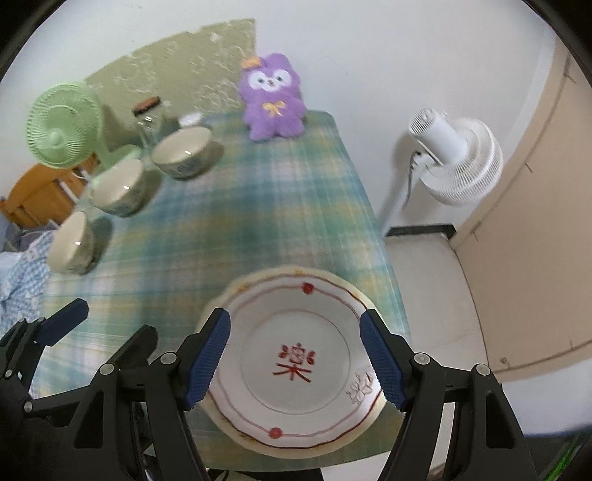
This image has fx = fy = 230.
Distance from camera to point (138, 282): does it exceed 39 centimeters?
no

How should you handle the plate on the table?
Grip the rim gently and keep it level.

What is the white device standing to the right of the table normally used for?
Blowing air to cool people

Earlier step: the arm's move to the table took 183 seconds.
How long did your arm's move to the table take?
The move to the table took 183 seconds.

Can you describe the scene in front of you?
A table with a plaid covering holds a decorated plate, three bowls, a glass container, a green fan and a purple plush toy. A white fan stands on the floor to the right of the table, near a beige door-like panel. Black and blue gripper parts show at the lower edges of the view.

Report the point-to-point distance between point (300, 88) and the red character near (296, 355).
In the real scene, point (300, 88) and the red character near (296, 355) are separated by 58.6 centimeters, point to point.

